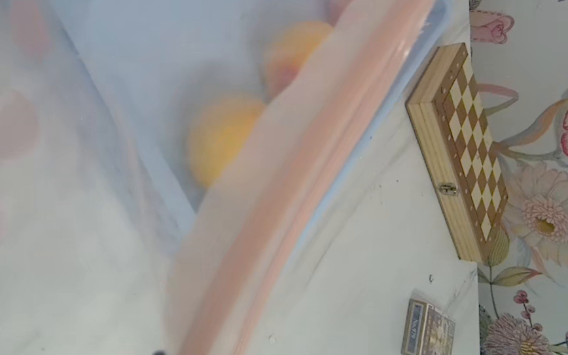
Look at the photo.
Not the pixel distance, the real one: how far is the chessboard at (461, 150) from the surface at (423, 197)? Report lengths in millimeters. 70
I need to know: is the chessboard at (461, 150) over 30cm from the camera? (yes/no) Yes
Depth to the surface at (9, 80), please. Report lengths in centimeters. 19.9
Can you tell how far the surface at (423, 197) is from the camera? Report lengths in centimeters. 58.8
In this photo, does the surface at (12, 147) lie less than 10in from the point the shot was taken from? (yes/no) Yes
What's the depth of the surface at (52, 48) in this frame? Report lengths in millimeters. 214
